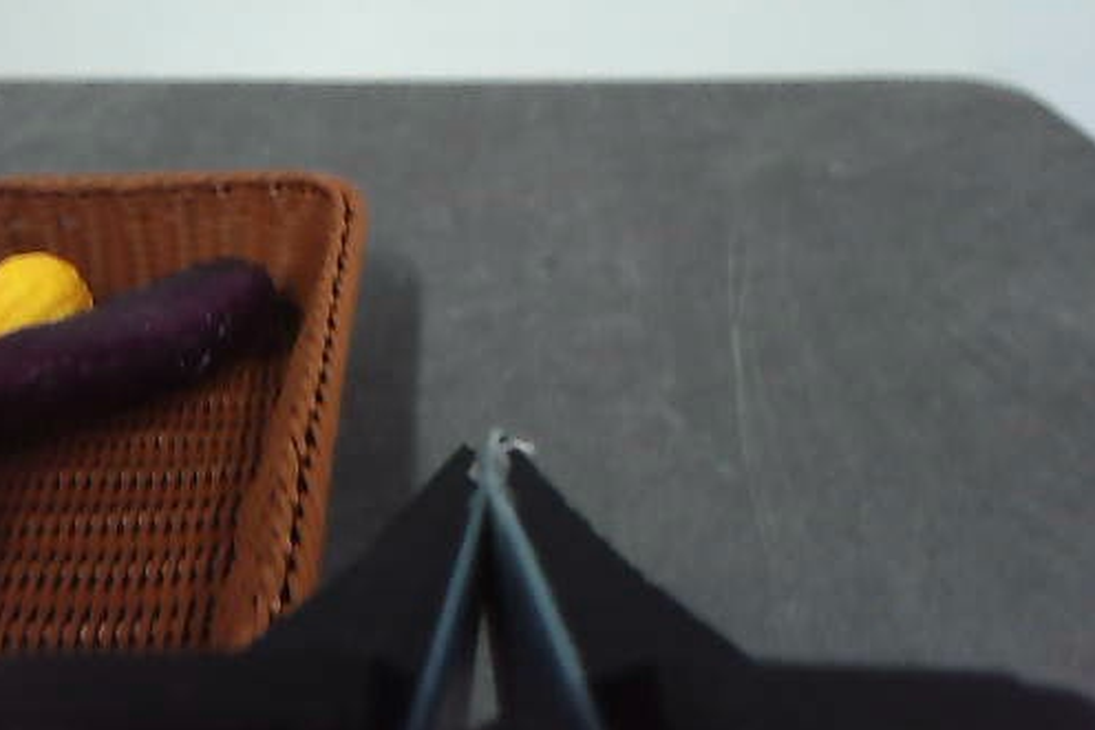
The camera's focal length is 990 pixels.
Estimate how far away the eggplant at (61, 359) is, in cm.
34.0
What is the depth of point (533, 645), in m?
0.093
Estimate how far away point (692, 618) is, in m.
0.087
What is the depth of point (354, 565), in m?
0.094
